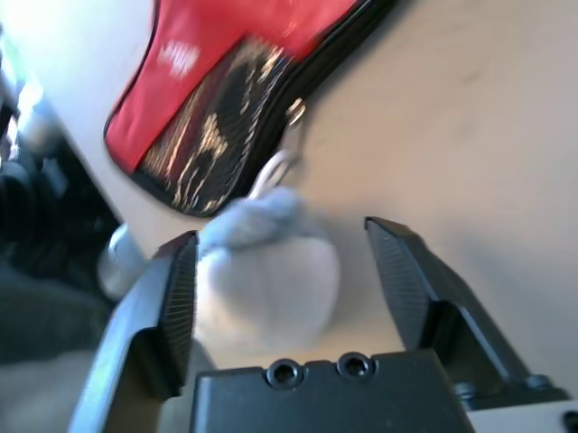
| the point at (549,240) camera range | 162 millimetres. |
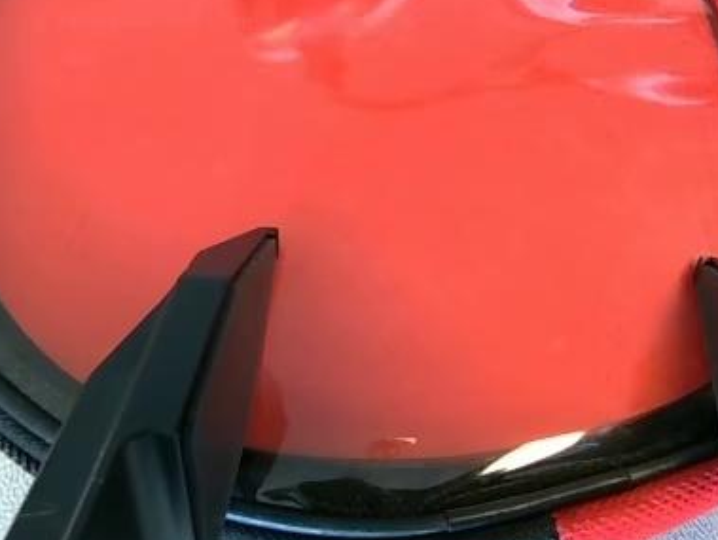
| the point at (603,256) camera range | 121 millimetres. |
